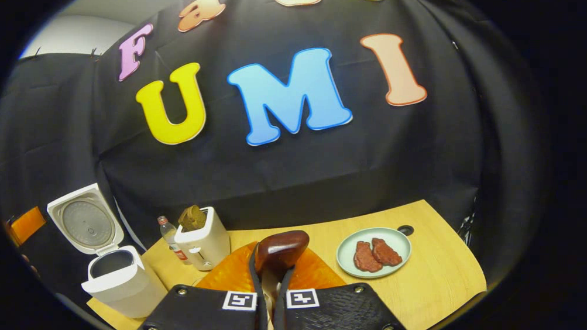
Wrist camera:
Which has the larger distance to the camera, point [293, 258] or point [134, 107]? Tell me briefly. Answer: Point [134, 107], I'd say.
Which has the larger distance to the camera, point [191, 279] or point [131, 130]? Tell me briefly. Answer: Point [131, 130], I'd say.
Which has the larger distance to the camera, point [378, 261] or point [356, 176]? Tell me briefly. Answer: Point [356, 176], I'd say.
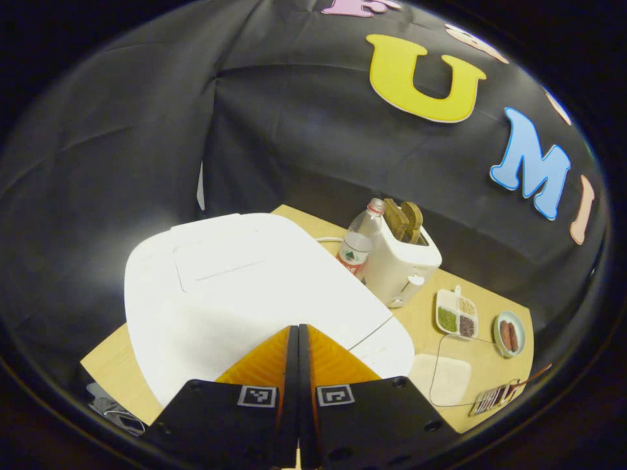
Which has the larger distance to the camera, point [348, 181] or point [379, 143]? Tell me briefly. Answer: Point [348, 181], I'd say.
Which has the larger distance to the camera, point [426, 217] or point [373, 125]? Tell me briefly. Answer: Point [426, 217], I'd say.
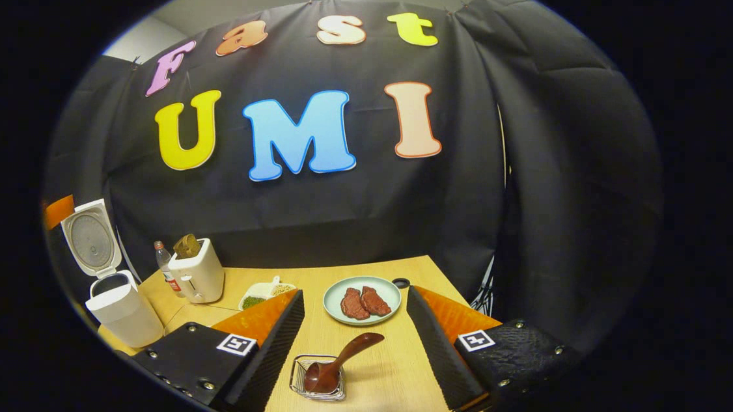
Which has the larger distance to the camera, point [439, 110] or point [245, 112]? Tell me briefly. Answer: Point [439, 110], I'd say.
